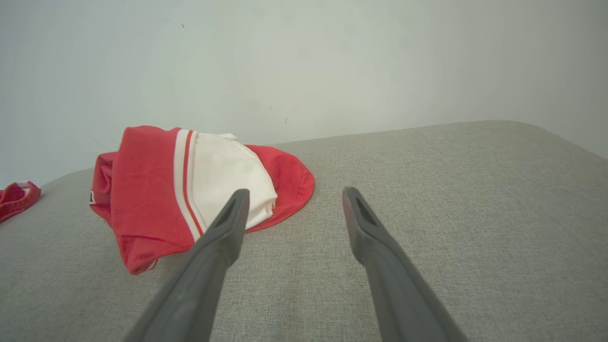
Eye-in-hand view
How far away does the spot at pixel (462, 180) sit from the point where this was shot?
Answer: around 0.265 metres
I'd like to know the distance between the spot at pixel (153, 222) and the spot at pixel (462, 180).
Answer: around 0.317 metres
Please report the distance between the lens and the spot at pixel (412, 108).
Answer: around 0.567 metres
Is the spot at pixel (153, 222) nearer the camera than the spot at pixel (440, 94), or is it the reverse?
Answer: the spot at pixel (153, 222)
